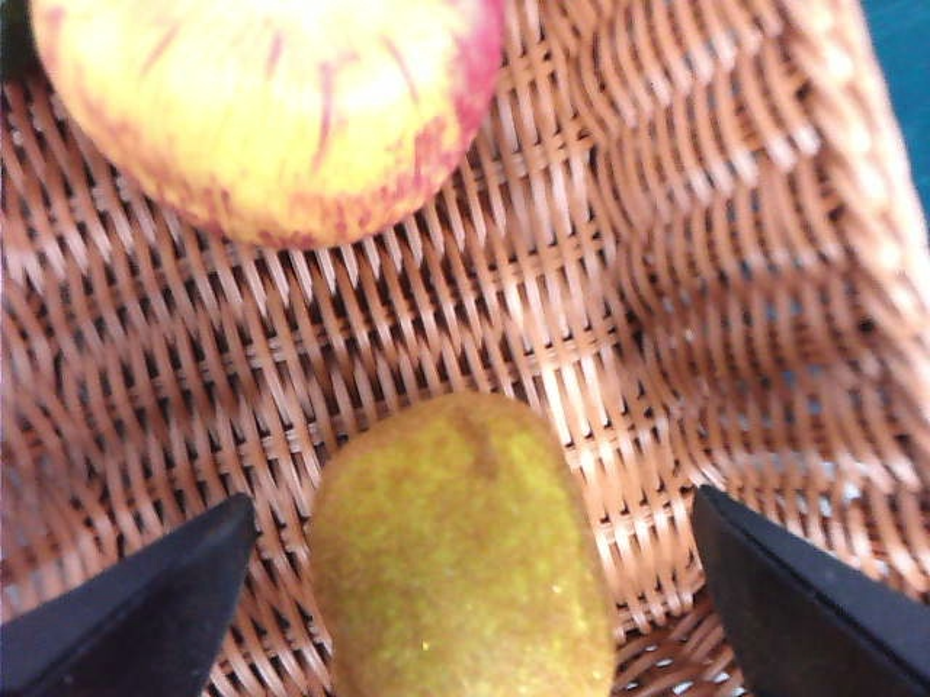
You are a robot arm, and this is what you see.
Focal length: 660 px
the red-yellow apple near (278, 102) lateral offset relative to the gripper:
Left: 27 millimetres
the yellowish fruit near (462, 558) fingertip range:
15 millimetres
